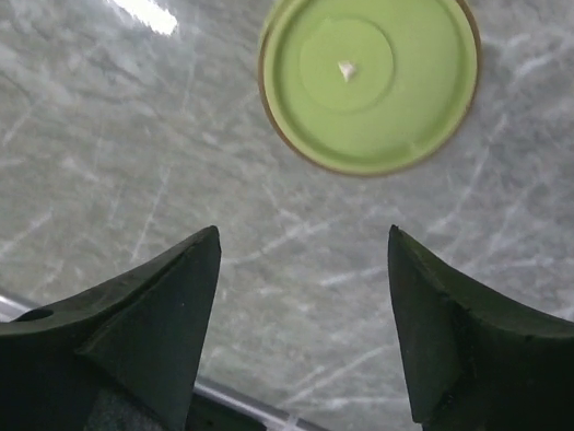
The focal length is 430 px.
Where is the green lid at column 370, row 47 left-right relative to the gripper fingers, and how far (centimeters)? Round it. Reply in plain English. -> The sideways correction needed to align the end effector with the green lid at column 370, row 47 is 3 centimeters to the right.
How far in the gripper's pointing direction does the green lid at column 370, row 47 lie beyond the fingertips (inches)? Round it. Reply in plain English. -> For the fingertips to be even with the green lid at column 370, row 47, the arm must advance 4 inches.
